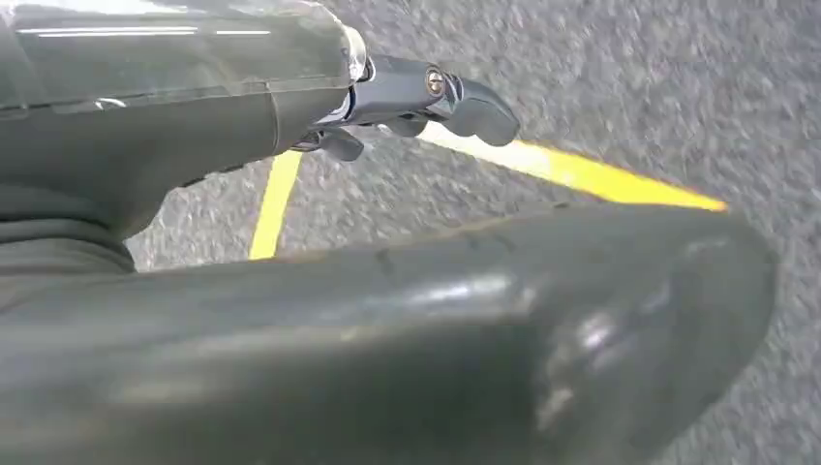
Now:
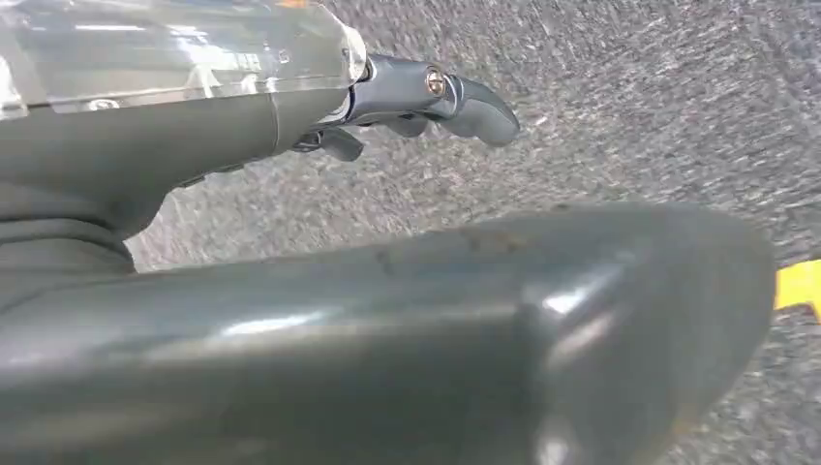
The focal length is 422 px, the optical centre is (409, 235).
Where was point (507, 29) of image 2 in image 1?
out of view
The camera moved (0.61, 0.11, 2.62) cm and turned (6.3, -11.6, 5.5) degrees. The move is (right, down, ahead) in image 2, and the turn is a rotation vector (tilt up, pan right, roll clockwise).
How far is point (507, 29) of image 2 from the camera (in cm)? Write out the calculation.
Same point in image 1: out of view, so can't triangulate
Depth by eye ≈ 45.1 cm
